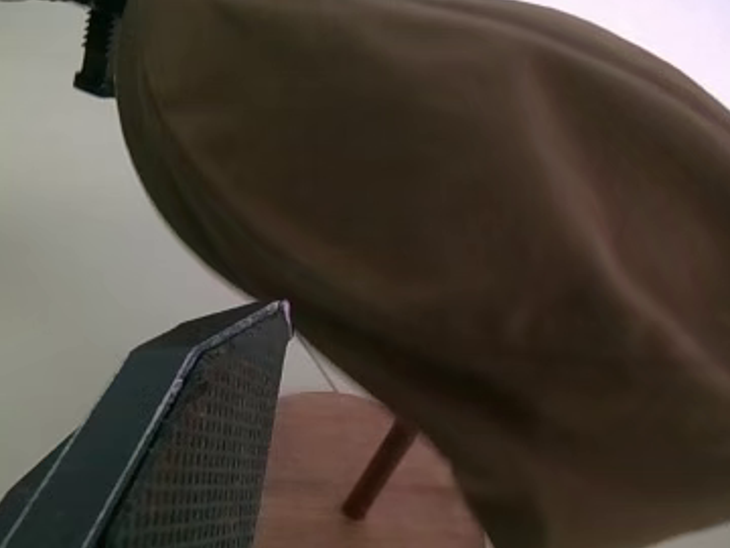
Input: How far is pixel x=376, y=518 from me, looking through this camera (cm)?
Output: ~38.7 centimeters
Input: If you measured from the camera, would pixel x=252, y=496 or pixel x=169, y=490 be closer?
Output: pixel x=169, y=490
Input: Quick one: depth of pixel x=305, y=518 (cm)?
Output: ~37.3 centimeters
